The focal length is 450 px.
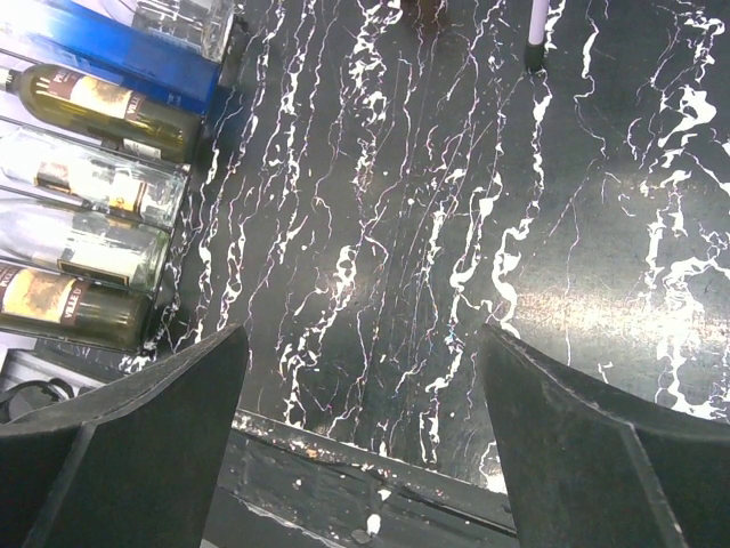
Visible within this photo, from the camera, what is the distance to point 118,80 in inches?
22.51

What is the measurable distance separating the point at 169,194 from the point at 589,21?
52.0 cm

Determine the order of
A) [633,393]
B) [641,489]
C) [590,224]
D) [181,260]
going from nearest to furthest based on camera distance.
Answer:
[641,489]
[633,393]
[590,224]
[181,260]

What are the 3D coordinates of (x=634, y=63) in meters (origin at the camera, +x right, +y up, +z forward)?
(0.247, 0.197, 0.406)

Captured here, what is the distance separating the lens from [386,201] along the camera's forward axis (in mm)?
489

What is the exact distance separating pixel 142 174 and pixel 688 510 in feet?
2.072

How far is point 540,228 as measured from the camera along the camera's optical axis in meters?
0.409

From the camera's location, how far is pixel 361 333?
0.466 m

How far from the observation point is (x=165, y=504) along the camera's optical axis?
0.090 metres

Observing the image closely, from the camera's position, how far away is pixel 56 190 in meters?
0.542

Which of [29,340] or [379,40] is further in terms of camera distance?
[29,340]

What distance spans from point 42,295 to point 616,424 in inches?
24.00

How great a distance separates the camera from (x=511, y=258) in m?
0.415

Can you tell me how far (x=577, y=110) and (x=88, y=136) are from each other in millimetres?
584

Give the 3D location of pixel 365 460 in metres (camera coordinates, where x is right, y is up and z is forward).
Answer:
(0.000, -0.178, 0.435)

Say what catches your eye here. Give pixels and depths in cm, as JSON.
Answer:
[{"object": "bottles", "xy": [80, 240], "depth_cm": 54.1}]

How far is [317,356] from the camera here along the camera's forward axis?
482 mm

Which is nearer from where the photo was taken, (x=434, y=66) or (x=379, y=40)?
(x=434, y=66)
